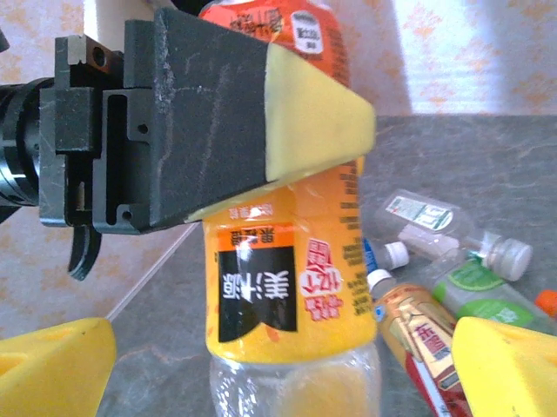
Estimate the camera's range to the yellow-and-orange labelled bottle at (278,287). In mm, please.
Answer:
Along the camera's viewing axis, the yellow-and-orange labelled bottle at (278,287) is 109 millimeters out.
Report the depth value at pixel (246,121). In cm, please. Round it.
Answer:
Along the camera's viewing axis, pixel (246,121) is 9 centimeters out.
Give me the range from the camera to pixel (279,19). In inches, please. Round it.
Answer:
The range from the camera to pixel (279,19) is 4 inches.
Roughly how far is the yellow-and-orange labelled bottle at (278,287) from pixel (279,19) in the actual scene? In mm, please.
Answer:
The actual distance between the yellow-and-orange labelled bottle at (278,287) and pixel (279,19) is close to 88 millimeters.
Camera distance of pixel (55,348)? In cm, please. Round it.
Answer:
Pixel (55,348) is at a depth of 7 centimeters.
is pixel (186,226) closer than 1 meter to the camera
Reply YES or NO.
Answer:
YES.
